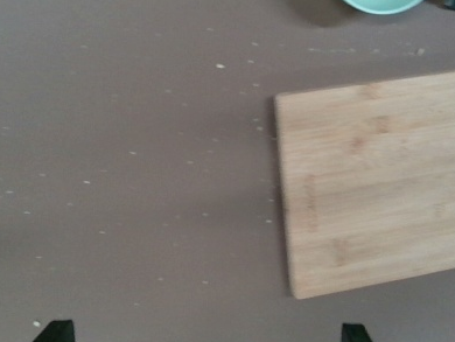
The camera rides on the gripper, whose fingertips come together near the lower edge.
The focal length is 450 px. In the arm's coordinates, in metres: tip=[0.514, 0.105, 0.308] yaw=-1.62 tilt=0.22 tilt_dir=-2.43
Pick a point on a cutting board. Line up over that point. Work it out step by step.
Cutting board: at (383, 180)
Spot straight below the gripper: (180, 147)
Gap right in the picture ≈ 0.216 m
Gap up in the picture ≈ -0.044 m
Picture right, in the arm's axes = (cos(yaw), sin(yaw)) = (cos(-1.62), sin(-1.62)) = (-0.049, -0.999)
Picture up, in the arm's axes = (-sin(yaw), cos(yaw)) = (0.999, -0.049)
Move = gap right × picture right + gap up × picture up = 0.216 × (-0.049, -0.999) + (-0.044) × (0.999, -0.049) = (-0.055, -0.214) m
Goal = tip + move = (0.514, 0.105) + (-0.055, -0.214) = (0.459, -0.109) m
Length of the move = √((-0.055)² + (-0.214)²) = 0.221 m
Already lined up (within 0.02 m)? 0.221 ≥ 0.02, so no
